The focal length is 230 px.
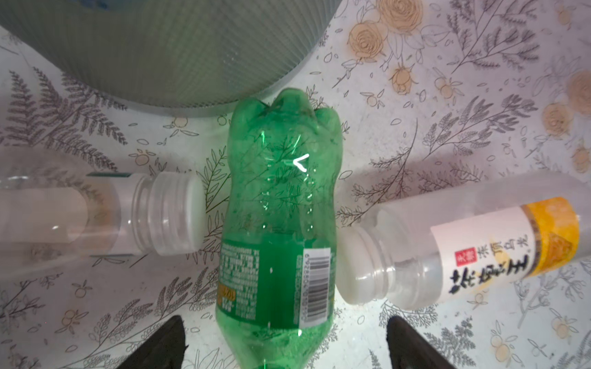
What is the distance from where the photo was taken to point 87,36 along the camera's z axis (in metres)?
0.082

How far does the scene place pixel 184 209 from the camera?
106mm

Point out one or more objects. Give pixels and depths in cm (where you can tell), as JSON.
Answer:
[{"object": "clear bottle", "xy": [73, 219]}, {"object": "green bottle", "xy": [277, 201], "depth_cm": 10.3}]

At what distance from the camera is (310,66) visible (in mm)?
173

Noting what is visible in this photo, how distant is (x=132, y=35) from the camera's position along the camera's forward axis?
0.080 m

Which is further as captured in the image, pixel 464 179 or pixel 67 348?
pixel 464 179

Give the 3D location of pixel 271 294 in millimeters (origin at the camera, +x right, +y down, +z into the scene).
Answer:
(-10, 43, 93)

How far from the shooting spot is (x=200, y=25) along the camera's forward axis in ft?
0.268

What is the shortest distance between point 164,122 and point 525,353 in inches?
12.34

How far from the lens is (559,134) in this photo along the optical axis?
0.206 m

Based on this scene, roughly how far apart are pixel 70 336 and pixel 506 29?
15.02 inches

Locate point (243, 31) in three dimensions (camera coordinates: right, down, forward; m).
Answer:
(-0.020, -0.055, 0.092)

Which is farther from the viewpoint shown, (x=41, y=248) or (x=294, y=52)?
(x=294, y=52)

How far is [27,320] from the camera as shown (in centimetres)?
12.7

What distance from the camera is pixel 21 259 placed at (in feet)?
0.296

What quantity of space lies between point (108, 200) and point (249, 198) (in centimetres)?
6.5

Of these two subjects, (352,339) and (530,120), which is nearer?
(352,339)

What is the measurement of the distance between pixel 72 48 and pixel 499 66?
0.925 feet
